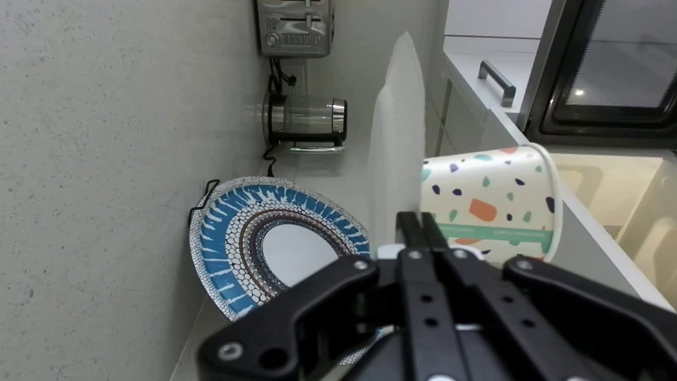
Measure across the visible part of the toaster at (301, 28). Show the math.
Actual span ≈ 19.0 cm
Endpoints: (259, 28), (333, 28)
Apparent span = 333 − 259 = 74 px
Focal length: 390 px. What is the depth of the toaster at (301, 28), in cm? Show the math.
Depth = focal length × actual span ÷ apparent span = 390 × 19.0 ÷ 74 = 100.1 cm
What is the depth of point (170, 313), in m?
0.58
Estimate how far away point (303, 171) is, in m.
1.18
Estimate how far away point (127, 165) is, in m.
0.46
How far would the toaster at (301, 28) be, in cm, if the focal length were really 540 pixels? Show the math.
Depth = focal length × actual span ÷ apparent span = 540 × 19.0 ÷ 74 = 138.6 cm
